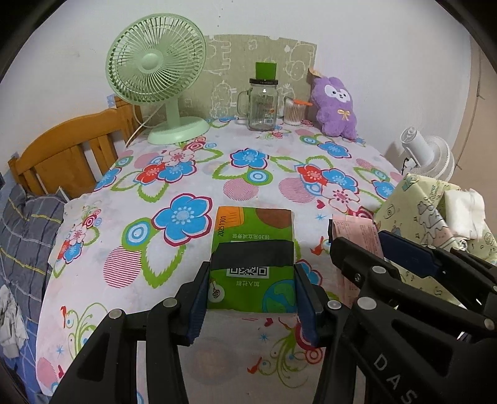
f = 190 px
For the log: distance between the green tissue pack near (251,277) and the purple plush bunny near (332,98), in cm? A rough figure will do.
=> 55 cm
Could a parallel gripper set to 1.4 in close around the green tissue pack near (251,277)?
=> no
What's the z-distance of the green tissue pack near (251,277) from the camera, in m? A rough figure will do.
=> 0.10 m
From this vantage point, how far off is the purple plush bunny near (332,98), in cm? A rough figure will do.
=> 43 cm
